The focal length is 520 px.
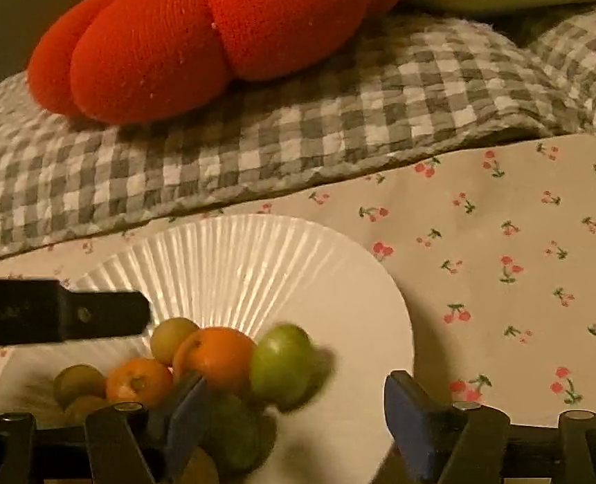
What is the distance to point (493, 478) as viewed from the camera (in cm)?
6.8

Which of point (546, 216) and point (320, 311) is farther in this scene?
point (546, 216)

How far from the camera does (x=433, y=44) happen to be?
1.315 feet

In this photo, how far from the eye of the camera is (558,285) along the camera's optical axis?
239 millimetres

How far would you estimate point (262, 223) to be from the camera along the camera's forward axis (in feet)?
0.923

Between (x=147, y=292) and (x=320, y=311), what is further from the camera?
(x=147, y=292)

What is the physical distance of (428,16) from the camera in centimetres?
47.5

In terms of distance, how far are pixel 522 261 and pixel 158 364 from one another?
196 millimetres

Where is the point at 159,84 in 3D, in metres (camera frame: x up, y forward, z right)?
(0.114, 0.348, -0.099)

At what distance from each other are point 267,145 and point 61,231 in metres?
0.185

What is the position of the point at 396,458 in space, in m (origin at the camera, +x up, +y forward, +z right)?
(-0.088, 0.194, 0.040)

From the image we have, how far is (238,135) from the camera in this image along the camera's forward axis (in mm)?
377

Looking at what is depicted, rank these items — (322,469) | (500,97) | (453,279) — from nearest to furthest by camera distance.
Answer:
(322,469), (453,279), (500,97)

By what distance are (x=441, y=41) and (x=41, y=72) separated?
34.6cm

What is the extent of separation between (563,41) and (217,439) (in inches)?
17.20

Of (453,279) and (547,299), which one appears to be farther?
(453,279)

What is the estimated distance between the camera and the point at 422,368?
0.743 ft

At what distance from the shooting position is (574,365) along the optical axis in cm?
20.1

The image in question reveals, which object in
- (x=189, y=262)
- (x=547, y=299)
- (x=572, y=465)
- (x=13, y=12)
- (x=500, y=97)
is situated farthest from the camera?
(x=13, y=12)

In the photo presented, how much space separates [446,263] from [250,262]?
10.7 centimetres

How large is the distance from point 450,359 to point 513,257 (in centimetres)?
7.6

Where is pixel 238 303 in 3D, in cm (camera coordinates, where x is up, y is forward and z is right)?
(-3.2, 27.0, -3.1)

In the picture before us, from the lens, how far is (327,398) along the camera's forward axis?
0.207 meters
